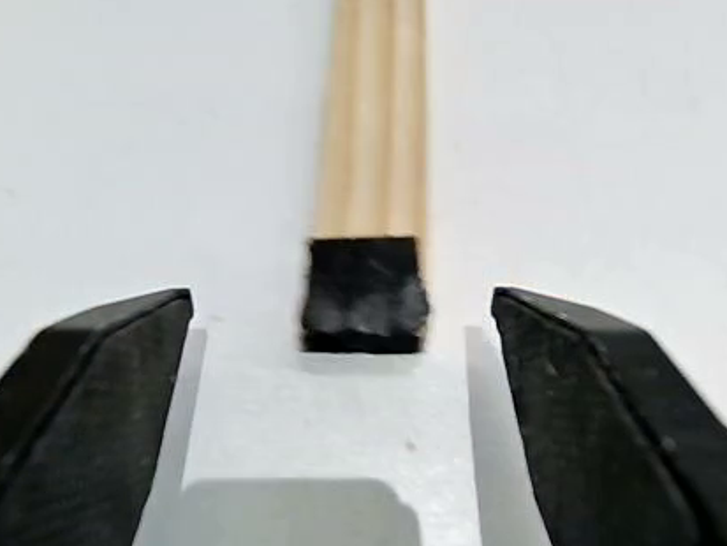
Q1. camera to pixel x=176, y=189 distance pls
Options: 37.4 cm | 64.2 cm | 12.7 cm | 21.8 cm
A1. 12.7 cm

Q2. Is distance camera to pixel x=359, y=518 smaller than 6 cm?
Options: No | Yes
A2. No

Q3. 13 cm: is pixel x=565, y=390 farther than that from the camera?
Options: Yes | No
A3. No

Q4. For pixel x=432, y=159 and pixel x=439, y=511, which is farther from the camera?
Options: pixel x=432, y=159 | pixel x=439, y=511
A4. pixel x=432, y=159

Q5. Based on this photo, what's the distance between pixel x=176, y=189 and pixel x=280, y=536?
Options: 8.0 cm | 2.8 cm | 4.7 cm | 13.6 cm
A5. 8.0 cm

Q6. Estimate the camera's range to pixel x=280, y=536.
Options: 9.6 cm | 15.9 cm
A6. 9.6 cm

